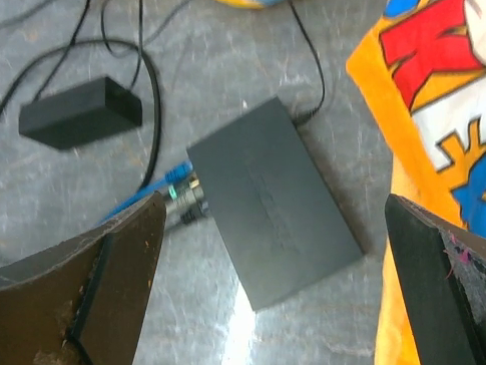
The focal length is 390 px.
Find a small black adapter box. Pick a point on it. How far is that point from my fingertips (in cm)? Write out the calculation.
Where the fingertips would meet: at (274, 205), depth ≈ 14.9 cm
Small black adapter box: at (91, 111), depth ≈ 37.1 cm
Ahead = object depth - fingertip depth = 37.1 - 14.9 = 22.2 cm
Right of the fingertips ≈ -17.7 cm
Down from the fingertips ≈ -5.7 cm
Total distance = √(ahead² + right² + down²) = √(22.2² + (-17.7)² + (-5.7)²) = 29.0 cm
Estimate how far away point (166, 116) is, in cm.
41.4
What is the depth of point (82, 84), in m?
0.38
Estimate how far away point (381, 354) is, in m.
0.29
